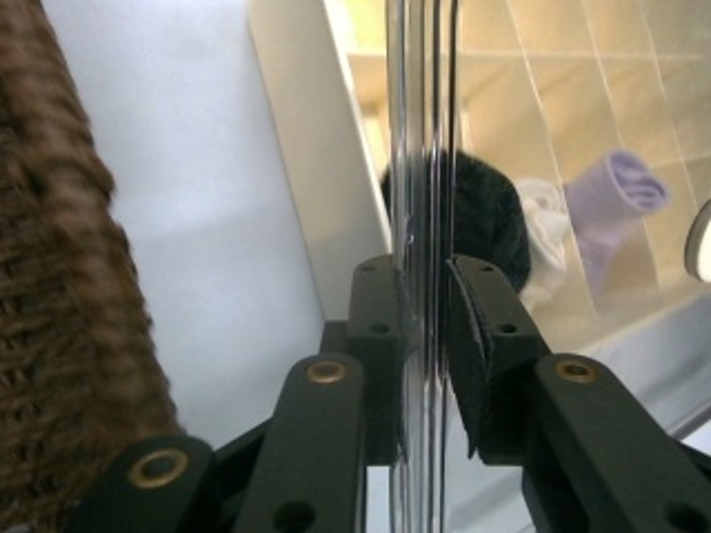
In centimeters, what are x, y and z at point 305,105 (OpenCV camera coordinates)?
(-1.8, -5.8, 17.5)

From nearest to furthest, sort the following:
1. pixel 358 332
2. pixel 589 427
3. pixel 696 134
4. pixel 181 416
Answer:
pixel 589 427 → pixel 358 332 → pixel 181 416 → pixel 696 134

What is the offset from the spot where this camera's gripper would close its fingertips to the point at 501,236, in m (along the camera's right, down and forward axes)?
(0.035, -0.018, 0.049)

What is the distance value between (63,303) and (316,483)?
148 mm

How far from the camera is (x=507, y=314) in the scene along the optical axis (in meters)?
0.081

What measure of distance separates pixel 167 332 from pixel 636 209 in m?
0.201

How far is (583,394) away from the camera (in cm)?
6.5

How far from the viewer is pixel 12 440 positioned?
0.502 feet

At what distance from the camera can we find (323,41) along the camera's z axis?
152 mm

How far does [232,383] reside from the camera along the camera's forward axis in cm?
18.9

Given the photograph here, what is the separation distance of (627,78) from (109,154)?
0.860 ft

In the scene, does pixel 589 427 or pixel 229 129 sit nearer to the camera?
pixel 589 427

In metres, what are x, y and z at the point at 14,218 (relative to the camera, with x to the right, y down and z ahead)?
(-0.112, -0.016, 0.163)

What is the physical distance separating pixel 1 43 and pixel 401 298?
7.2 cm

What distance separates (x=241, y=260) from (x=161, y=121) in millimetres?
62

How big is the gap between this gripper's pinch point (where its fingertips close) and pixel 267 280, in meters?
0.101

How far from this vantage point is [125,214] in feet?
0.588

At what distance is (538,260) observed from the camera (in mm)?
183

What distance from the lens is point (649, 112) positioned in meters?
0.266

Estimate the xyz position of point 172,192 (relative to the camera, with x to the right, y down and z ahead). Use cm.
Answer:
(-7.0, -2.9, 18.8)

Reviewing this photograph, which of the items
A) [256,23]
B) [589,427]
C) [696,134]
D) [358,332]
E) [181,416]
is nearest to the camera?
[589,427]

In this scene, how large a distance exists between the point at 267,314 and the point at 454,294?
11.9 centimetres

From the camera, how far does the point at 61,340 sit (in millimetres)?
164

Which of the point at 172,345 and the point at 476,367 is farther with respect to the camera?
the point at 172,345

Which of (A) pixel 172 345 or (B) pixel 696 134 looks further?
(B) pixel 696 134

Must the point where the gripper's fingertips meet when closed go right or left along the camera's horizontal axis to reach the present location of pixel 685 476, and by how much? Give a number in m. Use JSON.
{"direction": "right", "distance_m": 0.020}

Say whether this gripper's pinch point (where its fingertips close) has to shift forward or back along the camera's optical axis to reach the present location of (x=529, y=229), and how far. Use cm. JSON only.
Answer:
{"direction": "forward", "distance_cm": 7.0}
